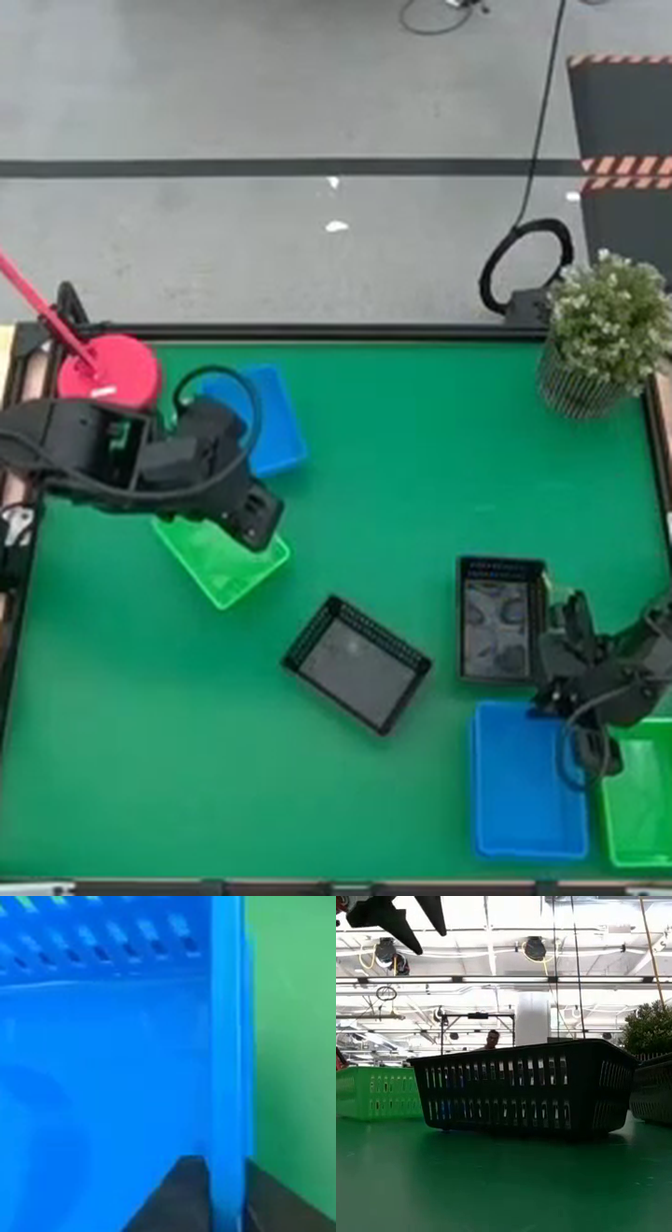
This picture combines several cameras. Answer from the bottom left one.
<question>Measure how far the point at column 61, row 992 and the point at column 255, row 945 are from each other. Answer in millimetres. Return JSON.</question>
<answer>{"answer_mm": 70}</answer>
<question>Which of these is closer to the viewer: the point at column 332, row 951 or the point at column 61, row 992? Return JSON.</question>
<answer>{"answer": "point at column 61, row 992"}</answer>
<question>At what distance from the camera does the point at column 255, row 945 appear in millimetres? Return JSON.</question>
<answer>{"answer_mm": 211}</answer>
<question>If I'm looking through this camera, how far away is the point at column 112, row 1172 in millimetres? Return JSON.</question>
<answer>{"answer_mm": 160}</answer>
<question>please estimate depth for the point at column 116, row 1044
Answer in millimetres. Return JSON.</question>
<answer>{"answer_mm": 166}</answer>
<question>The point at column 328, row 994 nearer to the lens than the point at column 104, row 1115? Return JSON.</question>
<answer>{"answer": false}</answer>
